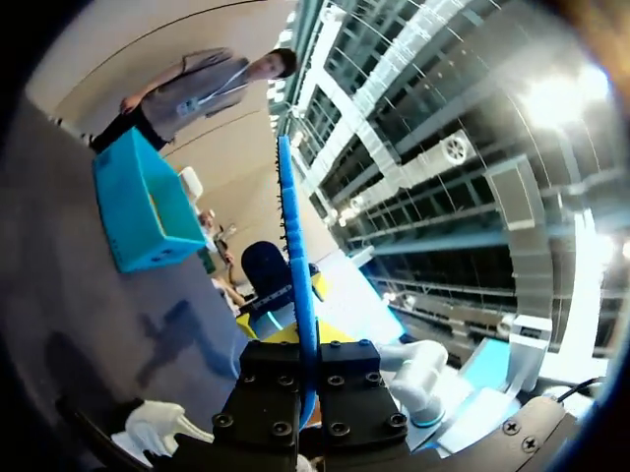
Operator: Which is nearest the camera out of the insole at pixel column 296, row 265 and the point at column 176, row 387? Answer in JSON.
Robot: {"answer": "insole at pixel column 296, row 265"}
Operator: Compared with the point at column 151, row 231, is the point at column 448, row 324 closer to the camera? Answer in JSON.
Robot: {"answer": false}
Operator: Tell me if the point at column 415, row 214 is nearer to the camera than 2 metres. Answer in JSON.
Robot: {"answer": false}
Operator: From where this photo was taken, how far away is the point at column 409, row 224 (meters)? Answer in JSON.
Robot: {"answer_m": 5.28}
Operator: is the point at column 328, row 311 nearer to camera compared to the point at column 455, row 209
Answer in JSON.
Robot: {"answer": true}
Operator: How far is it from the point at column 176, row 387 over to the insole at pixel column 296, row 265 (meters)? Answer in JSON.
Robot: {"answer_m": 0.41}
